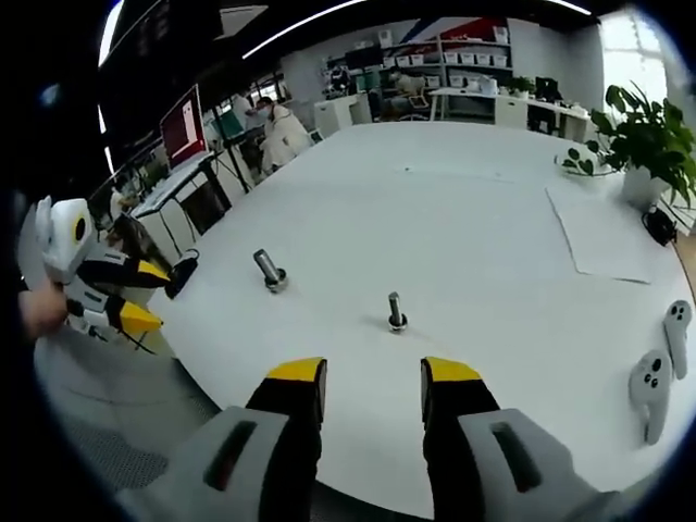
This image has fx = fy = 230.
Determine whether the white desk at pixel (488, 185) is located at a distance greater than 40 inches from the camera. Nope
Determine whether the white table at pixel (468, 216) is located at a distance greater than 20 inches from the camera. Nope
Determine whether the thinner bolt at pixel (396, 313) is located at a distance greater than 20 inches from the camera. Nope
